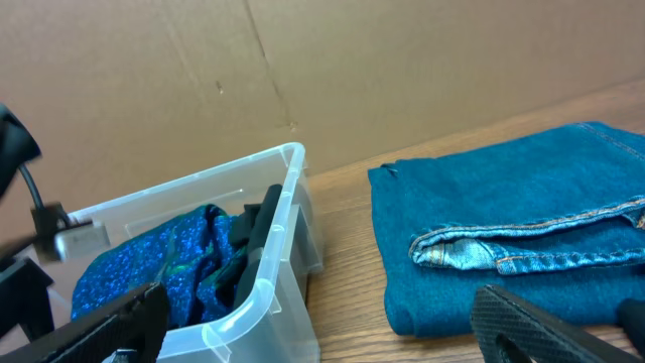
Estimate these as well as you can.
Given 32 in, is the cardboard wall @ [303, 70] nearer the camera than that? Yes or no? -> yes
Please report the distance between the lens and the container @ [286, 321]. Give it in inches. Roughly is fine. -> approx. 9 in
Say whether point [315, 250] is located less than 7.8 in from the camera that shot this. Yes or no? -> no
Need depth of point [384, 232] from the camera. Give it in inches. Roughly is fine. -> approx. 13 in
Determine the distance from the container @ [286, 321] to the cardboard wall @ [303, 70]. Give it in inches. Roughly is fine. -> approx. 18 in
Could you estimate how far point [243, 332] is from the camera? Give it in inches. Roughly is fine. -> approx. 7 in
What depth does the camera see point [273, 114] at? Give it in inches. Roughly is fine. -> approx. 24 in
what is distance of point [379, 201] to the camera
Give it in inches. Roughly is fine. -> approx. 15 in
